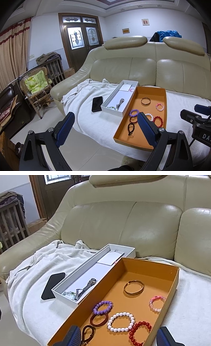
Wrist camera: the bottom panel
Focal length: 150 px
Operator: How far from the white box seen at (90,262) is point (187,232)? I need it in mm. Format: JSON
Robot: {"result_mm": 406}
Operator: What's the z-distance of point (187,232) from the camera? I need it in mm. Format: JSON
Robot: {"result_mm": 536}
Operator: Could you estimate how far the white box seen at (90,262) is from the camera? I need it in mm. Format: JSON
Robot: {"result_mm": 610}
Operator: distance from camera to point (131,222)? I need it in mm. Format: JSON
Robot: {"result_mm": 676}
